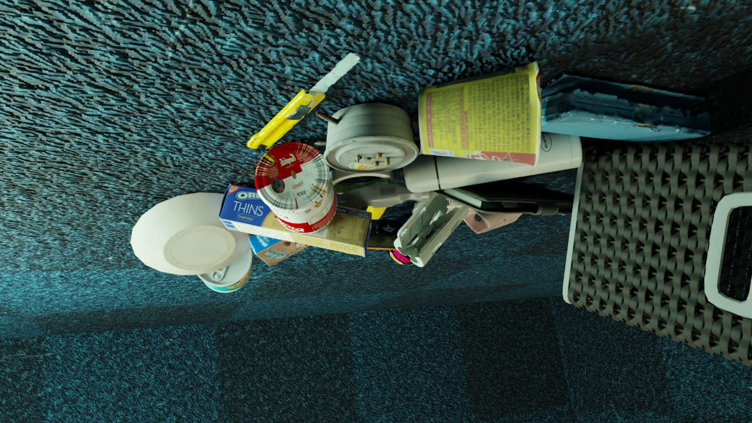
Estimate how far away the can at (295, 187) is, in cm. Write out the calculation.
Opposite edges: (295, 142), (295, 232)
Physical span ≈ 11.3 cm
Apparent span = 232 − 142 = 90 px
Focal length ≈ 540 px
Distance = focal length × physical span / apparent span = 540 × 11.3 / 90 = 67.8 cm
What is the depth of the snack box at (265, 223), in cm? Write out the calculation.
Opposite edges: (221, 204), (369, 235)
Physical span ≈ 21.3 cm
Apparent span = √((369 − 221)² + (235 − 204)²) = 151 px
Distance = focal length × physical span / apparent span = 540 × 21.3 / 151 = 76.2 cm
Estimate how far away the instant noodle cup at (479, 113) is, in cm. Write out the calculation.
Opposite edges: (418, 113), (540, 113)
Physical span ≈ 12.1 cm
Apparent span = 540 − 418 = 122 px
Distance = focal length × physical span / apparent span = 540 × 12.1 / 122 = 53.6 cm
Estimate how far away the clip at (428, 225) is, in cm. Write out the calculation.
Opposite edges: (452, 198), (404, 255)
Physical span ≈ 12.0 cm
Apparent span = √((452 − 404)² + (255 − 198)²) = 75 px
Distance = focal length × physical span / apparent span = 540 × 12.0 / 75 = 86.4 cm
